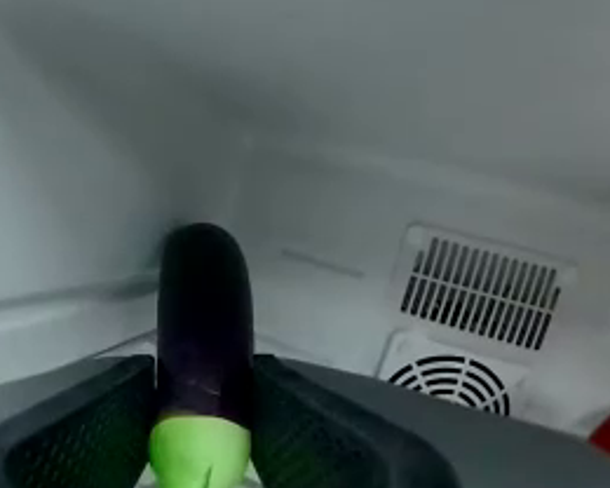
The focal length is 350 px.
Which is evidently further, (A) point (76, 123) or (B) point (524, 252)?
(B) point (524, 252)

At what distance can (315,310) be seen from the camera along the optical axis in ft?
0.73

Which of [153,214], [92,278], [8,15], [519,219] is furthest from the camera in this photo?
[519,219]

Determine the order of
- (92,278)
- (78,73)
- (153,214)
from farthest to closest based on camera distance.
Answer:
(153,214)
(92,278)
(78,73)

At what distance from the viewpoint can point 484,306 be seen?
0.674ft

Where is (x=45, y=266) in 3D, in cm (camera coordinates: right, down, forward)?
(-9.7, 1.2, 11.3)

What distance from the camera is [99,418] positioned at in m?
0.07

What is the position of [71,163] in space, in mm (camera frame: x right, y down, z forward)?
(-85, -28, 108)

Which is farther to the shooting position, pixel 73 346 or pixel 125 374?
pixel 73 346

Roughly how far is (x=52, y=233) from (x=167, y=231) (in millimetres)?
74

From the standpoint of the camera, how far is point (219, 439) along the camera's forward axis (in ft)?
0.32

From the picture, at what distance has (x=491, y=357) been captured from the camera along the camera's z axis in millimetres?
203

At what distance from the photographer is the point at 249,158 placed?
214 millimetres

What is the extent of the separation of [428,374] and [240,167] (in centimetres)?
16.5

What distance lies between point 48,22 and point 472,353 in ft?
0.81

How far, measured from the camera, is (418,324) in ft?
0.69

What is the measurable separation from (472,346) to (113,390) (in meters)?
0.19

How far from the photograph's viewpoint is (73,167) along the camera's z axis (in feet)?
0.36

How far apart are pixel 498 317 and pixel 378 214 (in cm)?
9.1

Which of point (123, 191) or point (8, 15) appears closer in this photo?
point (8, 15)

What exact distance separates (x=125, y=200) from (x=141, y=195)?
0.01 meters

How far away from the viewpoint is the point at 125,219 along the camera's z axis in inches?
5.84

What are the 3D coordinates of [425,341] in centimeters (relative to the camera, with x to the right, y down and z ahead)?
(7.0, 5.6, 21.0)
